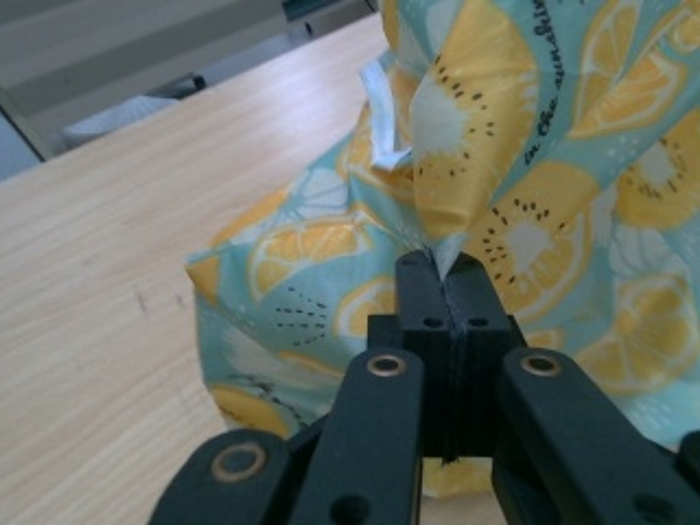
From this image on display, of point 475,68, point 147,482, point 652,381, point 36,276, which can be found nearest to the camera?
point 475,68

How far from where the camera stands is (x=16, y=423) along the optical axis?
259 mm

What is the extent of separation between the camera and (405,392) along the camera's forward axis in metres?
0.07

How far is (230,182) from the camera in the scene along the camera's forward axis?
15.18 inches

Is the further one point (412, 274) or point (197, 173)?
point (197, 173)

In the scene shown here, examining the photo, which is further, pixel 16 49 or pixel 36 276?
pixel 16 49

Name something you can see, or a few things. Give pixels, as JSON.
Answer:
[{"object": "cloth", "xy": [600, 165]}]

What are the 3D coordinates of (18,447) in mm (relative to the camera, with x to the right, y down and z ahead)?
(-165, 92, 247)

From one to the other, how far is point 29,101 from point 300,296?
4.573ft

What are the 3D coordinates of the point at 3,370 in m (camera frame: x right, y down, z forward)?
(-0.202, 0.063, 0.289)

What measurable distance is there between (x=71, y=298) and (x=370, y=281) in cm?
28.5

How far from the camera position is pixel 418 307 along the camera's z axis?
8.4 cm

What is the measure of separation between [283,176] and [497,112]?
302 millimetres

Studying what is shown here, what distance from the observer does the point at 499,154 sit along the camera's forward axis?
0.09m

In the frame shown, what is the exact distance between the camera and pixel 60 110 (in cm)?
125.0

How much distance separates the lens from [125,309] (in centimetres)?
30.4

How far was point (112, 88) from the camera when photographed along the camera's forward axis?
1.29 meters

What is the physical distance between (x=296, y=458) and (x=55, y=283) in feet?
1.12
